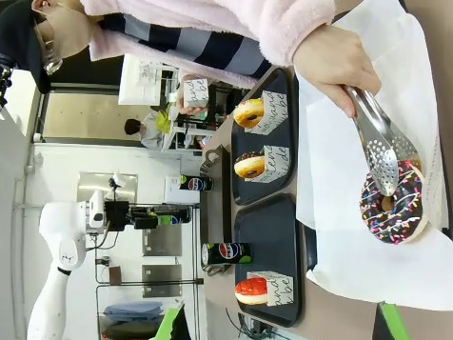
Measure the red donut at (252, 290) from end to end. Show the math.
Actual size ≈ 5.4 cm
Endpoints: (251, 275), (251, 304)
Size in pixels = 304 − 275 = 29 px
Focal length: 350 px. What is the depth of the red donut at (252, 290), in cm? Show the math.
Depth = focal length × actual size / size in pixels = 350 × 5.4 / 29 = 65.2 cm
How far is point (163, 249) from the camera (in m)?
3.671
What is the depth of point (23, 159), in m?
3.301
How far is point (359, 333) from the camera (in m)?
0.452
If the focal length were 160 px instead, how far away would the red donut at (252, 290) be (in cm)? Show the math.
Depth = focal length × actual size / size in pixels = 160 × 5.4 / 29 = 29.8 cm
